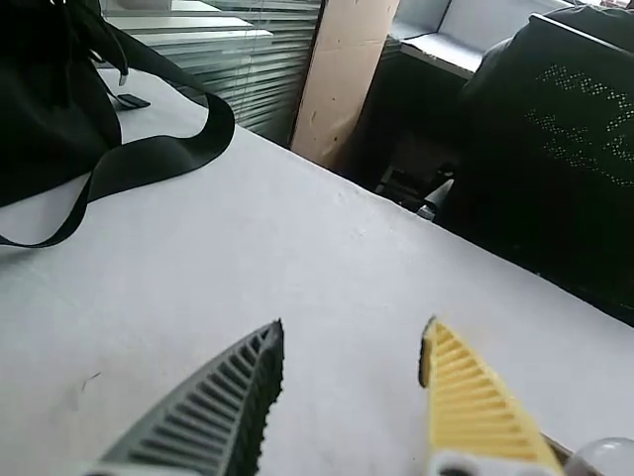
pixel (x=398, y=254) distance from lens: 330 millimeters
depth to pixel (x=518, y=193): 475 millimeters
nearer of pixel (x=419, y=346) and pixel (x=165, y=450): pixel (x=165, y=450)
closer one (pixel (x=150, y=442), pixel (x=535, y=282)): pixel (x=150, y=442)
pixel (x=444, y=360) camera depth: 110 millimeters
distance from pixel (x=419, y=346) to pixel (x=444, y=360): 176 millimeters
